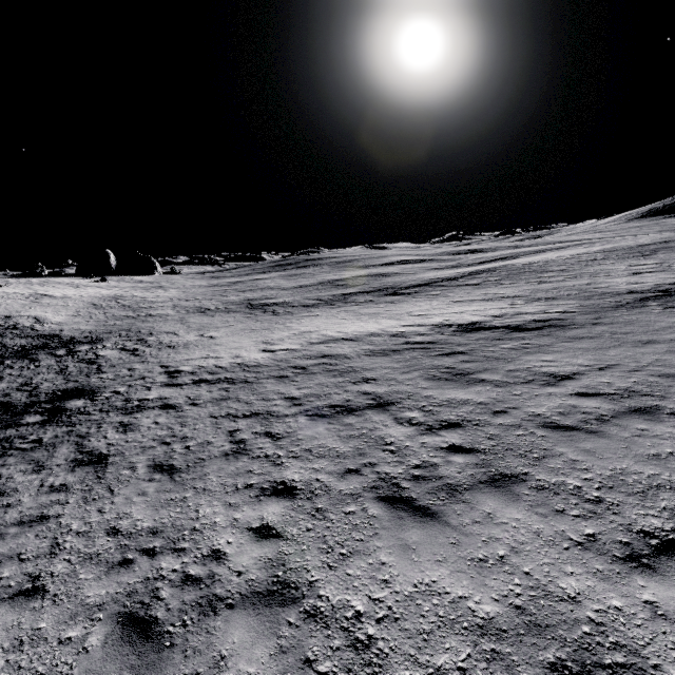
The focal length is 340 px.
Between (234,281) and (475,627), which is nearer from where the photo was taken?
(475,627)

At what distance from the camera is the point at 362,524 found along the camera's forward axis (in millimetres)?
5543

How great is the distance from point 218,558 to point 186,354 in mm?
16024

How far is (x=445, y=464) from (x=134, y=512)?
6.24 meters

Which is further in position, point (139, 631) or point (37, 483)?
point (37, 483)

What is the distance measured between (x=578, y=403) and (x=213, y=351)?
17.2 m

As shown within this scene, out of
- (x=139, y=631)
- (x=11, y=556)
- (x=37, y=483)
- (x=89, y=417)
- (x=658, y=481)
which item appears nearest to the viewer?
(x=139, y=631)

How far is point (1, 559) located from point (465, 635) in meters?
7.73

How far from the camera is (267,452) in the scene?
26.7 ft

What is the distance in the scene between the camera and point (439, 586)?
435 cm

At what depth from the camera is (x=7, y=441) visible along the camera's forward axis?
36.9ft

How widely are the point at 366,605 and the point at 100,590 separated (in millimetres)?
4013

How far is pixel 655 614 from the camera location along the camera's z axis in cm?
369

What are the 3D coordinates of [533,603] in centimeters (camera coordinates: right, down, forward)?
(231, 315, 399)

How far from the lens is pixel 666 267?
20906 millimetres

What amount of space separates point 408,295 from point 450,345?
52.0ft

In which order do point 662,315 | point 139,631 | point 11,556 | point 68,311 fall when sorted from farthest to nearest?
point 68,311
point 662,315
point 11,556
point 139,631

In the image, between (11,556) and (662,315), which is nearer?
(11,556)

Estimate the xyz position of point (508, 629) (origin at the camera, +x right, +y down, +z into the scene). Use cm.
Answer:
(192, 326, 377)

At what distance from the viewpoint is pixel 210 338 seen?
23.2m

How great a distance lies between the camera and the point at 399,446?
297 inches

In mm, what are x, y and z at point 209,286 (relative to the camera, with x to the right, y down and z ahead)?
(-24561, -9804, 64688)

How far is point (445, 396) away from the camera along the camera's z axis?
385 inches
